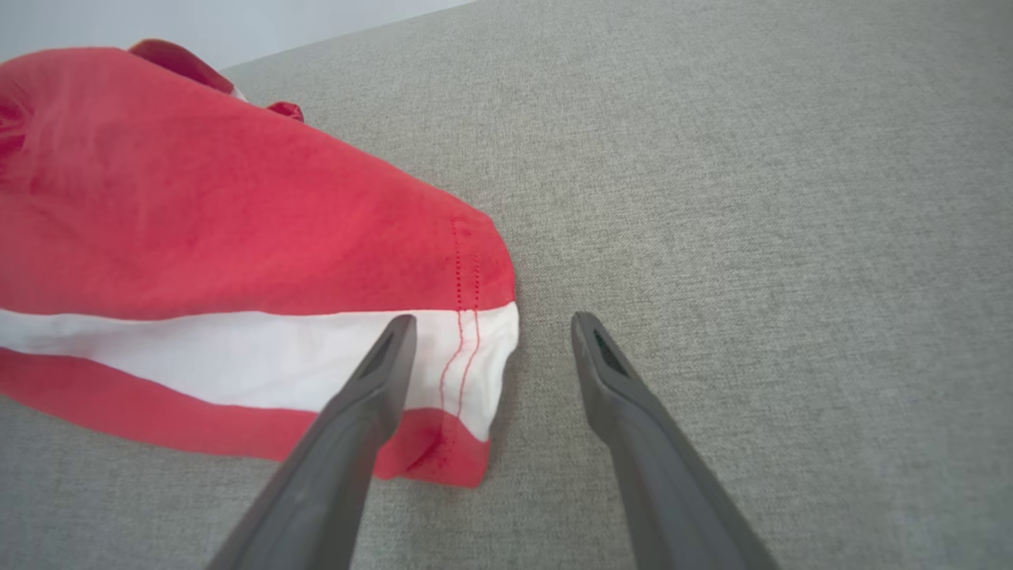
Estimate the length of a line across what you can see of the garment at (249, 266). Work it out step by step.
Physical size ≈ 12.3 cm
Opposite edges: (223, 455), (272, 105)
Apparent size = √((272 − 223)² + (455 − 105)²) = 353 px
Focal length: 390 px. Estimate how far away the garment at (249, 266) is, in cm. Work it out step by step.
Depth = focal length × physical size ÷ apparent size = 390 × 12.3 ÷ 353 = 13.6 cm
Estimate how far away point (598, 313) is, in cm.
12.8
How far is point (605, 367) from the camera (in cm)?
8.9
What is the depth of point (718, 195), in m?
0.141
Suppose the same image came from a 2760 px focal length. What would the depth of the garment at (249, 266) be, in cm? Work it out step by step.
Depth = focal length × physical size ÷ apparent size = 2760 × 12.3 ÷ 353 = 96.2 cm
